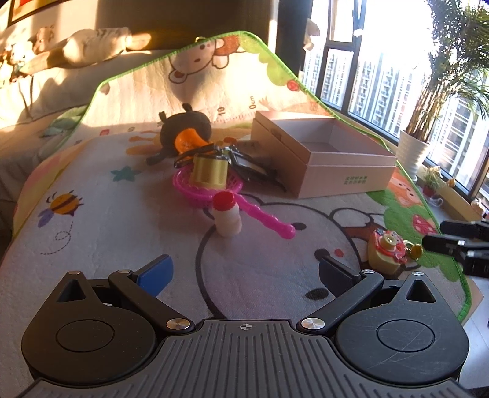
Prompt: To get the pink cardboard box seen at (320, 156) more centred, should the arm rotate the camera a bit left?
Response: no

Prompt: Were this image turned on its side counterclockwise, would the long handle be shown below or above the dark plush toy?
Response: above

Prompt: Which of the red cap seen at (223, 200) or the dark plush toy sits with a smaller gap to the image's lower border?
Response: the red cap

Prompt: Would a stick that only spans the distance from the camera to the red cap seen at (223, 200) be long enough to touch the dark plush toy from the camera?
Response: no

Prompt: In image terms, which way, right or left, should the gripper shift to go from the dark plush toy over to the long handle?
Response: right

